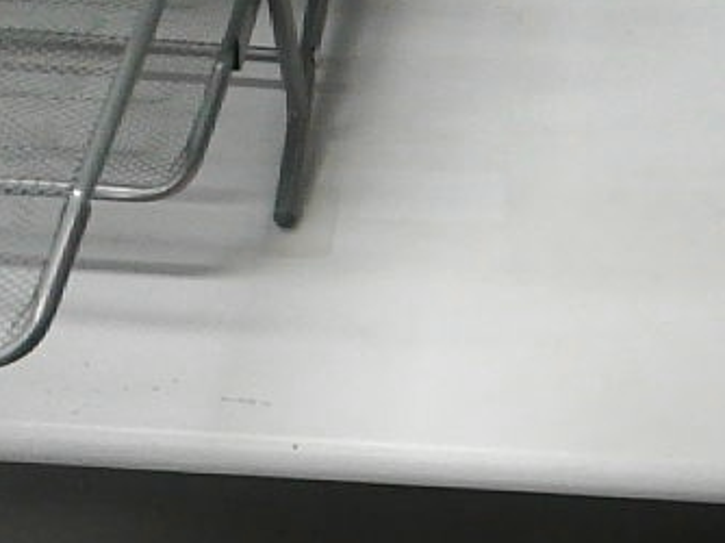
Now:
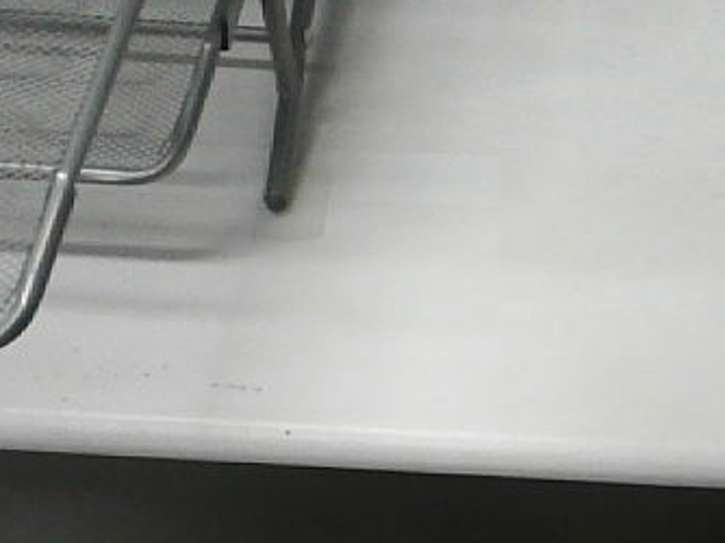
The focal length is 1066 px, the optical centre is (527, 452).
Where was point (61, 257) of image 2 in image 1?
[75, 272]
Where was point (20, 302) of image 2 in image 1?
[34, 317]
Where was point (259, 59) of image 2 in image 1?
[270, 79]
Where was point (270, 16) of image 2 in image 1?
[281, 36]
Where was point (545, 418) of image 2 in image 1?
[552, 432]
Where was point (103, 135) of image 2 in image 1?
[116, 153]
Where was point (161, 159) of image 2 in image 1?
[173, 176]
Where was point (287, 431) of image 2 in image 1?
[296, 444]
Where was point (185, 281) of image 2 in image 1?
[196, 296]
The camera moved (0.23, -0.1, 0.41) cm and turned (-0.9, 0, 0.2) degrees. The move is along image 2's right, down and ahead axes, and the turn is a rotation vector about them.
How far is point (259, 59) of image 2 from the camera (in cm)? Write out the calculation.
Same point in image 1: (270, 79)
Lens distortion: small
With the camera's turn undone = (270, 79) rotated by (0.9, 0, -0.2) degrees = (267, 61)
Parallax in x = 267 - 259 = 8 px, too small to triangulate
Estimated depth ≈ 51.5 cm
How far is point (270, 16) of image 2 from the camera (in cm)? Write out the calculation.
Same point in image 1: (281, 36)
Lens distortion: small
With the camera's turn undone = (281, 36) rotated by (0.9, 0, -0.2) degrees = (278, 17)
Parallax in x = 278 - 270 = 8 px, too small to triangulate
Estimated depth ≈ 46.6 cm
